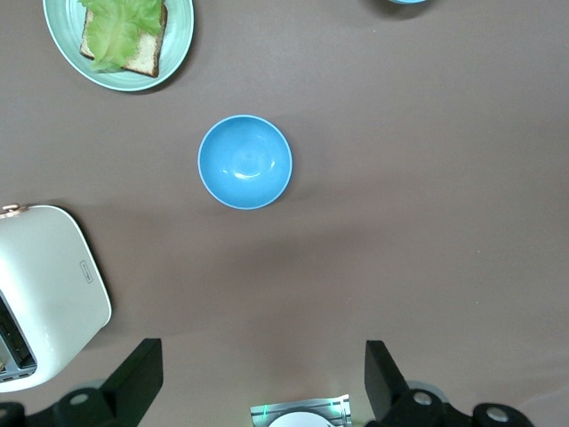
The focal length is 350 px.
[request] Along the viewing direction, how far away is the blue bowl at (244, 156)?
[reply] approx. 52.3 cm
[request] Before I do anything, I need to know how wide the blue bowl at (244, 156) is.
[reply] approx. 13.4 cm
